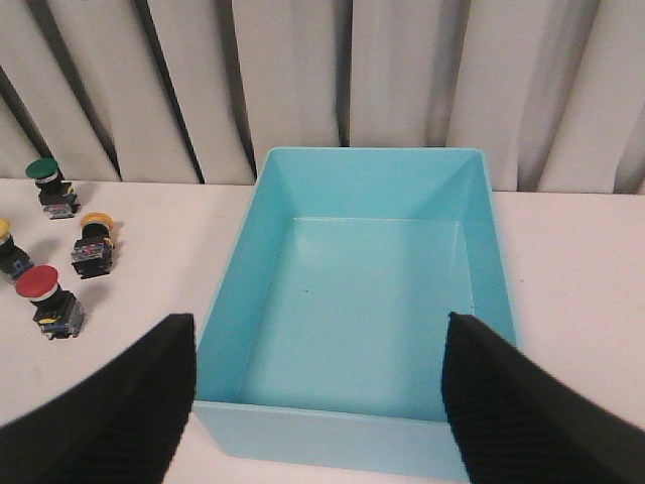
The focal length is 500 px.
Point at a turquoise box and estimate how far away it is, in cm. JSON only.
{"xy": [366, 242], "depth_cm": 57.7}
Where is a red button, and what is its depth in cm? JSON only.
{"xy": [38, 279], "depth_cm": 47.2}
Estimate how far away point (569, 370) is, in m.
0.448
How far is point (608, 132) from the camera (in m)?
0.555
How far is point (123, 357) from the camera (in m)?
0.090
